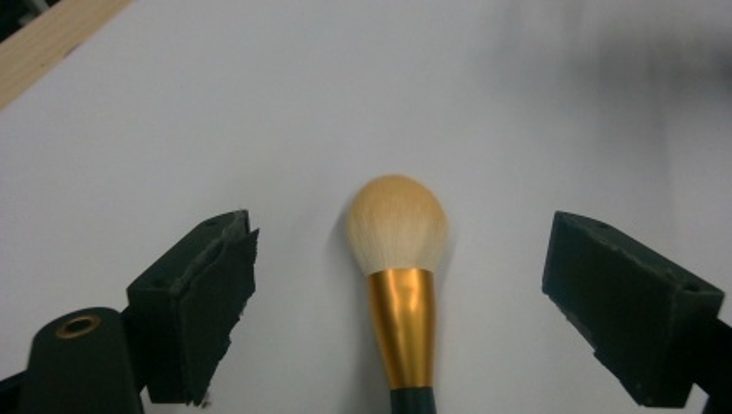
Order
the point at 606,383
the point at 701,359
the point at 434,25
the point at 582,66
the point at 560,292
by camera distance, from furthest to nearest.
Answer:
the point at 434,25
the point at 582,66
the point at 606,383
the point at 560,292
the point at 701,359

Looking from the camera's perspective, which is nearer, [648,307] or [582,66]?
[648,307]

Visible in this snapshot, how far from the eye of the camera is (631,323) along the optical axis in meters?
0.063

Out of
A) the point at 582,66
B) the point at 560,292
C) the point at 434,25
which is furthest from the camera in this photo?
the point at 434,25

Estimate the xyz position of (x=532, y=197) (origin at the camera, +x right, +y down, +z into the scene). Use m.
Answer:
(0.095, -0.006, 0.213)

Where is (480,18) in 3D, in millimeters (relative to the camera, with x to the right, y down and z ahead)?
(95, -156, 308)

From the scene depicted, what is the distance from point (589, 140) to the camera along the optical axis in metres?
0.237

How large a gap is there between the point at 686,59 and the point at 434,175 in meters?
0.230

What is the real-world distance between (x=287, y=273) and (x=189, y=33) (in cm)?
22.5

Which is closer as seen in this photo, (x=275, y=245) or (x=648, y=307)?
(x=648, y=307)

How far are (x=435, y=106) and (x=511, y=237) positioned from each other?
0.342ft

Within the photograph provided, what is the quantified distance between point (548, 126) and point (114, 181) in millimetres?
268

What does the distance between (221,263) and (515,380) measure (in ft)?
0.469

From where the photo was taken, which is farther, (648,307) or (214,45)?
(214,45)

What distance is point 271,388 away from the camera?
158mm

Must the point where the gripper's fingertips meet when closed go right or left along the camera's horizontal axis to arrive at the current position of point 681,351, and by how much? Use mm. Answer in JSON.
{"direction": "right", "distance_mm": 38}

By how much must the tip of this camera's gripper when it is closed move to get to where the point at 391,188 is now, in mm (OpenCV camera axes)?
(2, -16, 62)

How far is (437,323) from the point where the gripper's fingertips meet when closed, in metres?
0.080

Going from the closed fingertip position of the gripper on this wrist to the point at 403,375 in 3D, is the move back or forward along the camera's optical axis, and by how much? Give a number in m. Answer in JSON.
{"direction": "forward", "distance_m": 0.030}

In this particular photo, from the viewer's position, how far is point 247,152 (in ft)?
0.751

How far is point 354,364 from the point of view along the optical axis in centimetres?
16.4

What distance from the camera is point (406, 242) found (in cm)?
16.3

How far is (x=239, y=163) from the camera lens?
8.83 inches

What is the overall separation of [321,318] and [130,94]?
0.208 meters

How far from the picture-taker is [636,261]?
62 millimetres

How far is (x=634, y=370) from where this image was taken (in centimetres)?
6.2

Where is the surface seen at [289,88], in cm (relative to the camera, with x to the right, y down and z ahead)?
(-5.3, -8.2, 26.0)
